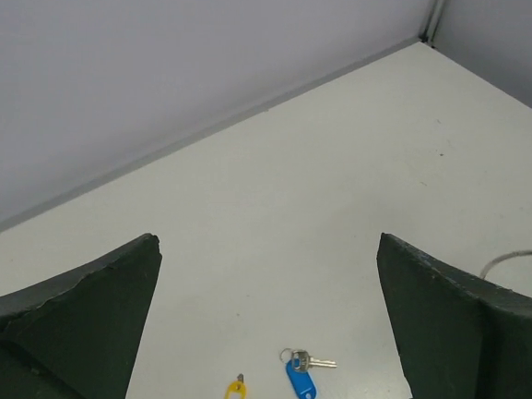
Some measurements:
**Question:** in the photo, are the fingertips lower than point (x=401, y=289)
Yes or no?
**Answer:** No

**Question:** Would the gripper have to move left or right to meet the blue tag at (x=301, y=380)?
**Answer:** right

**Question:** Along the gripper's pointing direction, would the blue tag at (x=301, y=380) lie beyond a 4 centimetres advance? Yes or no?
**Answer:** No

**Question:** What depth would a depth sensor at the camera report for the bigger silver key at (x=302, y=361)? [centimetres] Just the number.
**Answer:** 41.7

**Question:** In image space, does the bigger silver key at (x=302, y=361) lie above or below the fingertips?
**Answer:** Below

